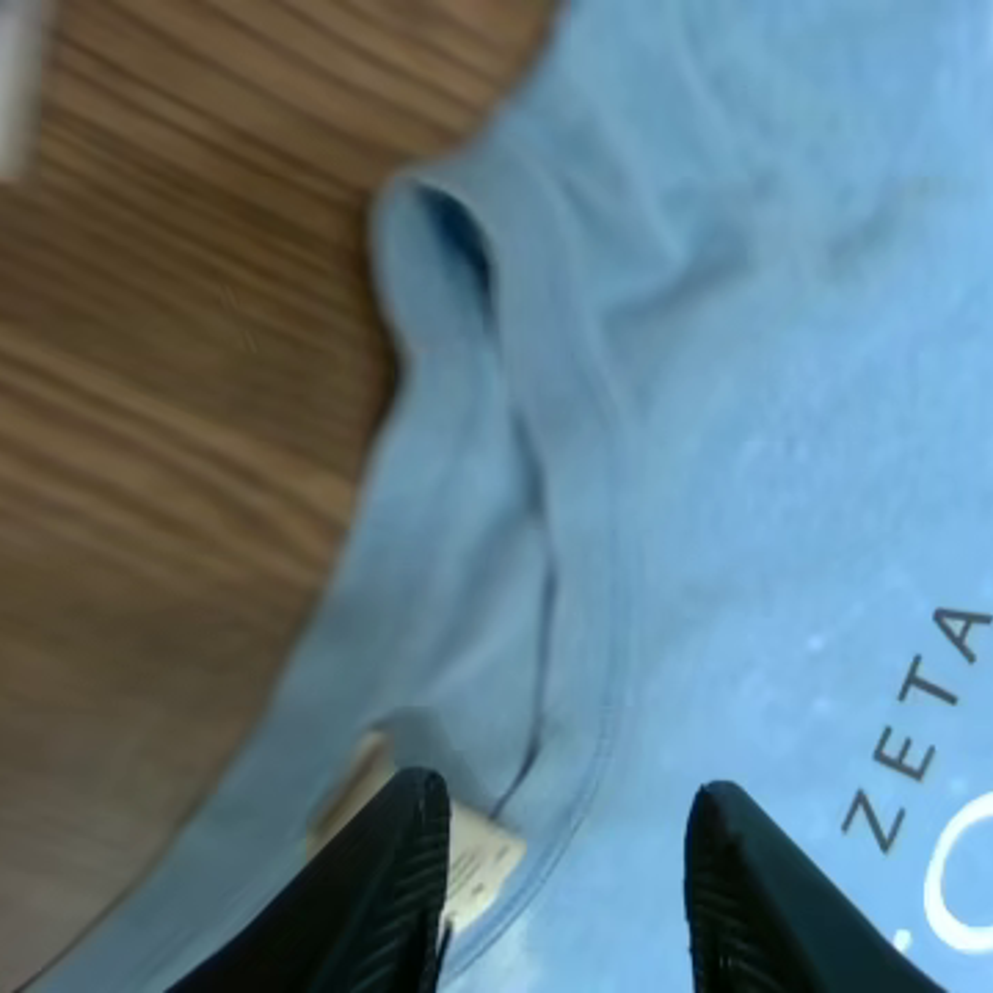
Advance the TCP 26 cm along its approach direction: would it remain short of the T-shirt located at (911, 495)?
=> nope
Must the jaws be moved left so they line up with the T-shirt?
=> nope
